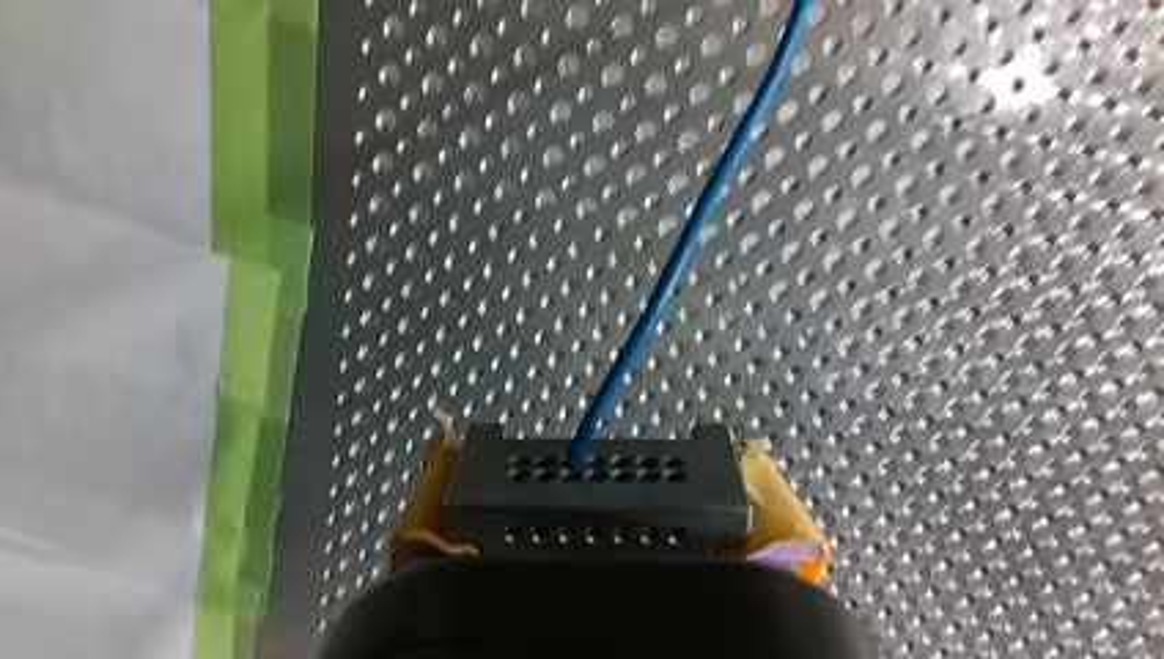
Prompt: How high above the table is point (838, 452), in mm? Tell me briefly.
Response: It's 0 mm up.

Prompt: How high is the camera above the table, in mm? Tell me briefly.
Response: It's 387 mm up.

